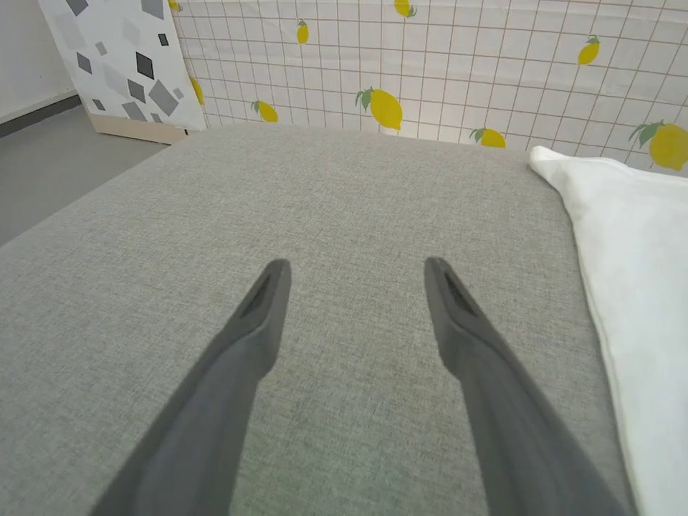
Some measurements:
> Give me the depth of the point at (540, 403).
0.075 m
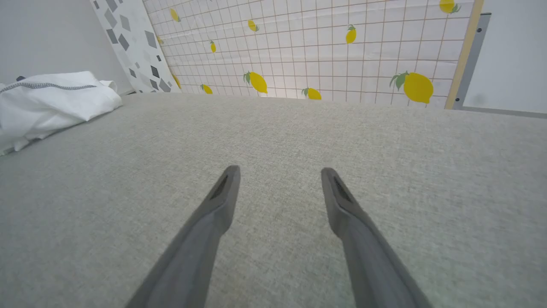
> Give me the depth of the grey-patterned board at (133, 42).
1.209 m
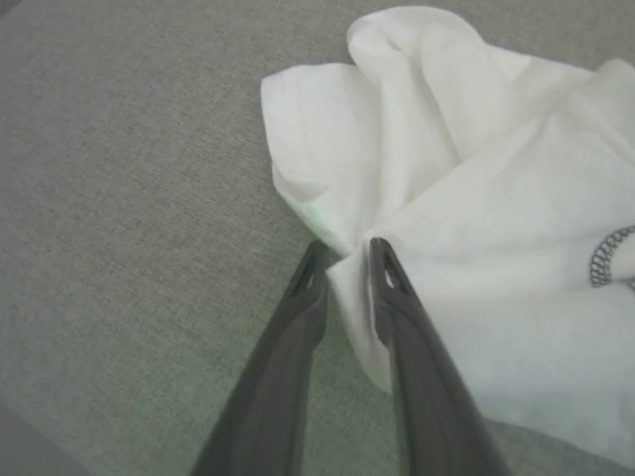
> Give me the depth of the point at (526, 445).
0.103 m
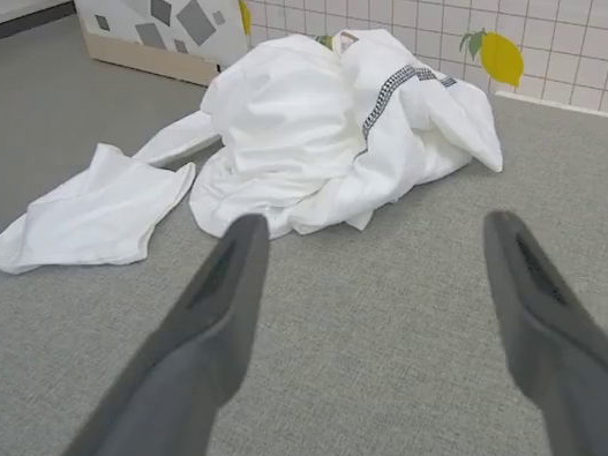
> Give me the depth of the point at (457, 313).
0.295 m
